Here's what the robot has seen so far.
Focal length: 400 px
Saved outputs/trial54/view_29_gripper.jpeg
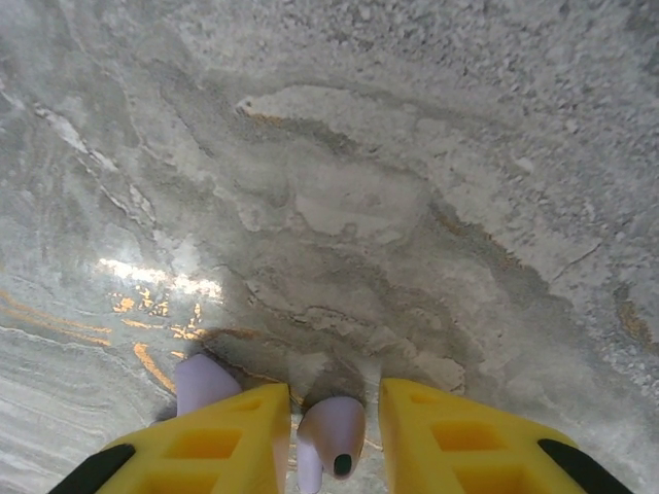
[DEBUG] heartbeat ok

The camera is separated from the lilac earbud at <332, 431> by three inches.
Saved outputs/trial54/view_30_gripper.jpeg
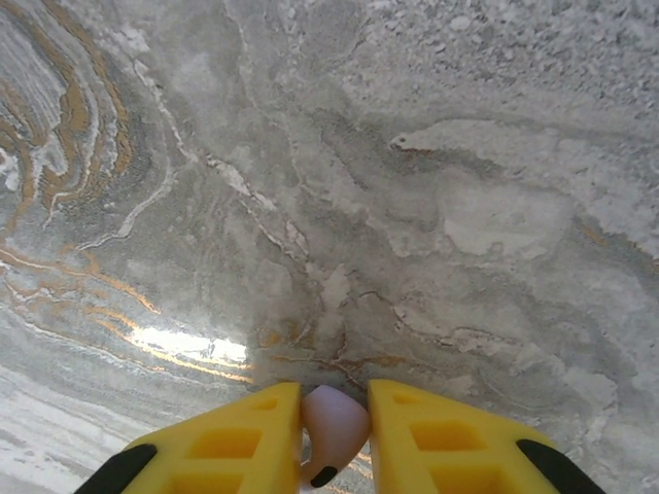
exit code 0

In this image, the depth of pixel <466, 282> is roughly three inches.
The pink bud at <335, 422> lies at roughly three inches from the camera.
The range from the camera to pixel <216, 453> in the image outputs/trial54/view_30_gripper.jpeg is three inches.
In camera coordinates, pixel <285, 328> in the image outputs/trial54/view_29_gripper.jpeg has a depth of three inches.
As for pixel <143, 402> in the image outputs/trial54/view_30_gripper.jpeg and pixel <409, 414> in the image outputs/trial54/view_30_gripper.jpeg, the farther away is pixel <143, 402> in the image outputs/trial54/view_30_gripper.jpeg.
